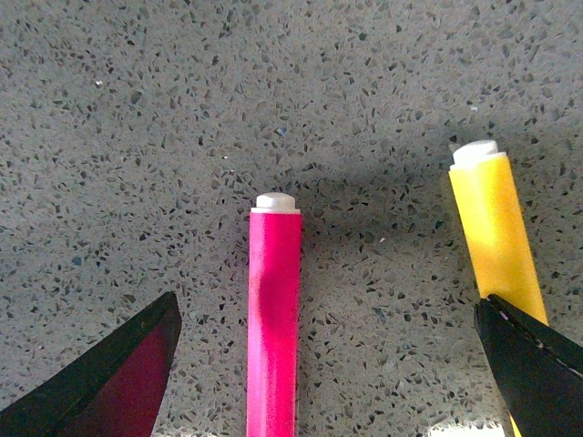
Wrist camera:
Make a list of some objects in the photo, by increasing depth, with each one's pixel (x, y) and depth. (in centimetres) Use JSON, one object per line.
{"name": "yellow marker", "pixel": [484, 188], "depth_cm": 9.2}
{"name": "pink marker", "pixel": [275, 223], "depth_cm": 10.3}

